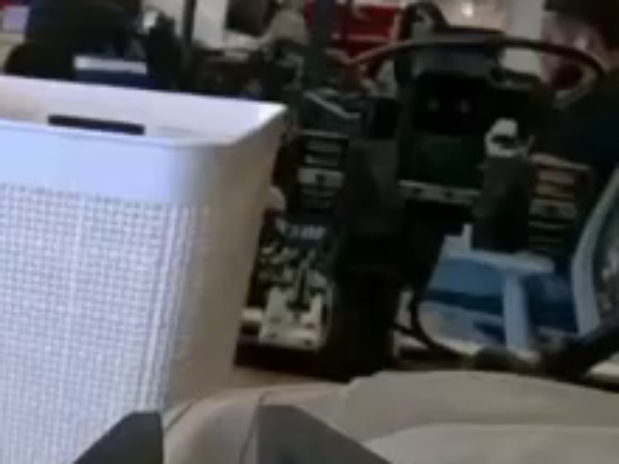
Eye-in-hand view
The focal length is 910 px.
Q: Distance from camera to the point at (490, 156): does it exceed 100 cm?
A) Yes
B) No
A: B)
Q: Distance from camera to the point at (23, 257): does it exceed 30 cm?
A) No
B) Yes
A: B)
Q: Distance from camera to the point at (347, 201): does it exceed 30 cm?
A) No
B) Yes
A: B)
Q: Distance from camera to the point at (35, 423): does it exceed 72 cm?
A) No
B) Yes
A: A)
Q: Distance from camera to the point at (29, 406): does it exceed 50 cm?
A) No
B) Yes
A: A)
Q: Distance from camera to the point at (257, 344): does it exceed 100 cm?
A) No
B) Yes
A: A)
